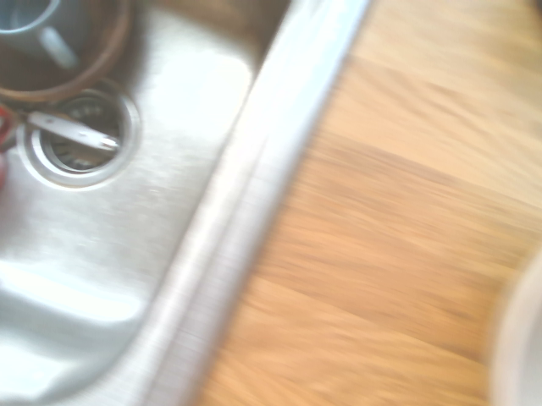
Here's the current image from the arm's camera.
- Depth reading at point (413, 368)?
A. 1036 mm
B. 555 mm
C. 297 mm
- C
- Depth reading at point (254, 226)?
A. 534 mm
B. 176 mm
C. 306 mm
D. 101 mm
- C
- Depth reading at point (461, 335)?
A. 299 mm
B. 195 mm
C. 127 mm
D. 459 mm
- A
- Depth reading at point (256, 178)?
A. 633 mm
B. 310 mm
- B
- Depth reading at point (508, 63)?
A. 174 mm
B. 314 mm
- B
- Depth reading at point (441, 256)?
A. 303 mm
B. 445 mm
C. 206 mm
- A
